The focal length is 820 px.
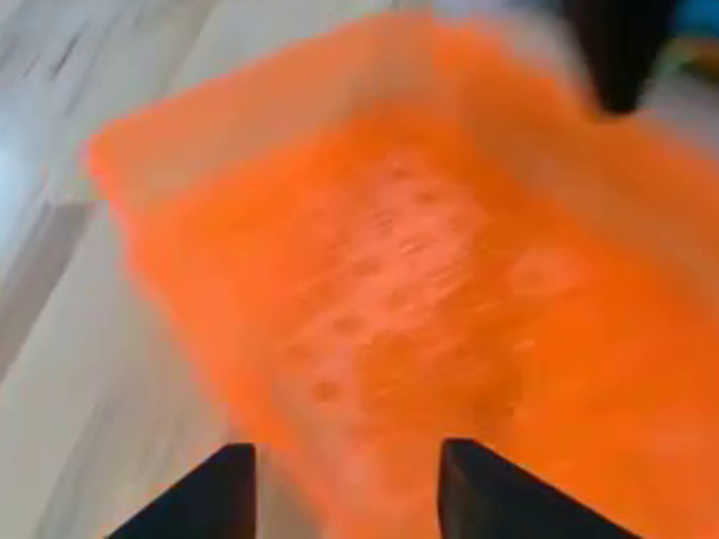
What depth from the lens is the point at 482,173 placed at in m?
0.28

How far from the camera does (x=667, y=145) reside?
258 millimetres

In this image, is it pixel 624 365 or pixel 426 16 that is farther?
pixel 426 16

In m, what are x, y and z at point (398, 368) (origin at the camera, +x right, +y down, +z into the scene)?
(0.011, 0.028, 0.235)

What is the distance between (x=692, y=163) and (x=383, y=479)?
130 mm

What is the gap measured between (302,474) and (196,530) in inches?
5.84

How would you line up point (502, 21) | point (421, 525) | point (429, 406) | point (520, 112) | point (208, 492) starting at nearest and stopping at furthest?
point (208, 492) < point (421, 525) < point (429, 406) < point (520, 112) < point (502, 21)

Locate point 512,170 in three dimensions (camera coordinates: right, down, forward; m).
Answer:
(0.049, -0.032, 0.281)

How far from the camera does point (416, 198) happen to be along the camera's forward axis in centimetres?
28.2

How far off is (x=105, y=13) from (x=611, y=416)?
35.9cm

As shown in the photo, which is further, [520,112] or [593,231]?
[520,112]

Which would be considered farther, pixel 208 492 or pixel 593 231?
pixel 593 231

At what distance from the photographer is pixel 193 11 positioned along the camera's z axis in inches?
16.63

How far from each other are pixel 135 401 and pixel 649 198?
0.549 ft

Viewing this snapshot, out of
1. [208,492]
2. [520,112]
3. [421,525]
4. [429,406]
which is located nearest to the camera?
[208,492]

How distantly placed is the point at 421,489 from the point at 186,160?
0.17 metres

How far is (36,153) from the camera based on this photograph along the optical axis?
1.217 ft

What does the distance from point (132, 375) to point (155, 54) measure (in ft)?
0.66

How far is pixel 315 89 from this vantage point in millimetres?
329

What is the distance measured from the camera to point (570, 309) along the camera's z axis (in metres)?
0.24

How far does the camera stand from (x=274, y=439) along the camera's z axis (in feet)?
0.75

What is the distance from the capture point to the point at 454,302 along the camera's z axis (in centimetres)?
24.8

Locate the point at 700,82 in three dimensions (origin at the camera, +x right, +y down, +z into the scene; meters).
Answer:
(0.108, -0.059, 0.279)
